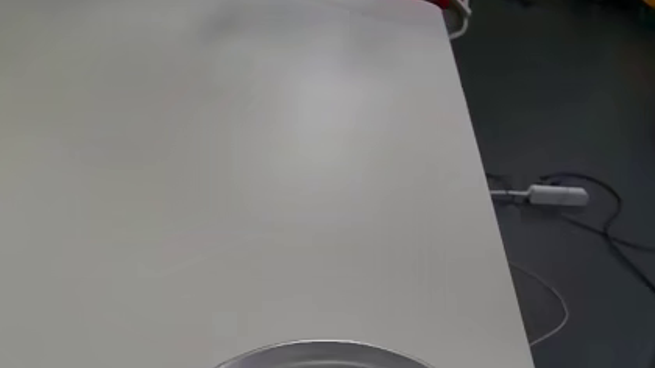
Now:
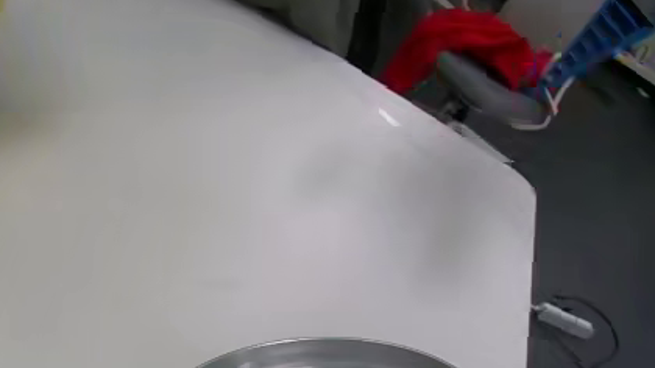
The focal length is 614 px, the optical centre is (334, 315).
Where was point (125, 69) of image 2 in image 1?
[12, 1]
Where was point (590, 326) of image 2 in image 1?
[583, 191]
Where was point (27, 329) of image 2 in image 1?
out of view
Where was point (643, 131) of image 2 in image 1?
[568, 14]
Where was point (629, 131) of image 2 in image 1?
[554, 19]
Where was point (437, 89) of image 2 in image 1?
hidden
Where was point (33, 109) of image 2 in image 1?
out of view
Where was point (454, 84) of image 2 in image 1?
hidden
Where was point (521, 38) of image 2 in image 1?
out of view
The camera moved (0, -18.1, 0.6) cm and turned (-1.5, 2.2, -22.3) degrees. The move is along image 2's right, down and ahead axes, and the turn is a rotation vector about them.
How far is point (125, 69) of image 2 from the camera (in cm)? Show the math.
Match in image 1: (12, 1)
Lens distortion: small
With the camera's turn undone = (12, 1) rotated by (1.5, -2.2, 22.3) degrees = (129, -132)
Shift in y = -132 - 69 = -201 px
Pixels from centre = -132 - 315 = -447 px
Depth = (focal length * move down - pixels from centre * move ahead) / shift = (614 * (-18.1) - (-447) * 0.6) / (-201) = (-11113.4 - (-268.2)) / (-201) = -10845.2 / (-201) = 54.0 cm
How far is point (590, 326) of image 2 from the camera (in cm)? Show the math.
Match in image 1: (583, 191)
Lens distortion: small
With the camera's turn undone = (583, 191) rotated by (1.5, -2.2, 22.3) degrees = (588, 275)
Shift in y = 275 - 326 = -51 px
Pixels from centre = 275 - 315 = -40 px
Depth = (focal length * move down - pixels from centre * move ahead) / shift = (614 * (-18.1) - (-40) * 0.6) / (-51) = (-11113.4 - (-24)) / (-51) = -11089.4 / (-51) = 217.4 cm
